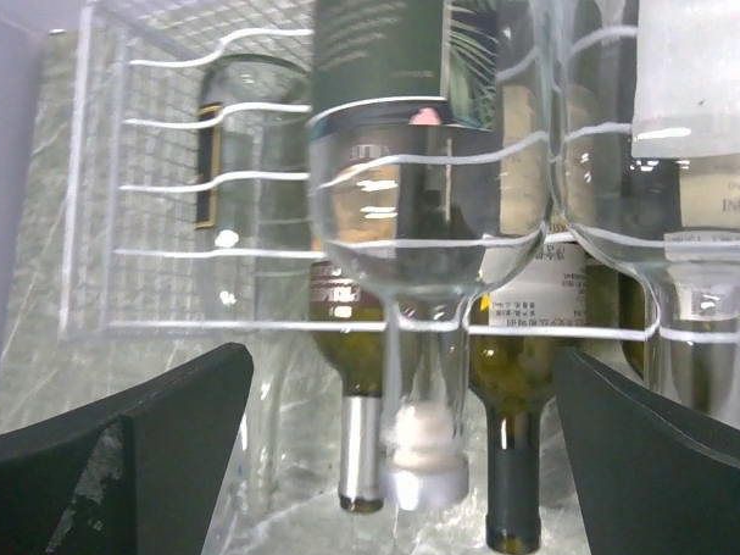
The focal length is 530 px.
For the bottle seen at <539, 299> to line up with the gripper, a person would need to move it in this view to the left.
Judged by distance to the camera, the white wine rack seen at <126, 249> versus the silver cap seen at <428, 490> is farther.
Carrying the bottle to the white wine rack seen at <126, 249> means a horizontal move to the left in the frame.
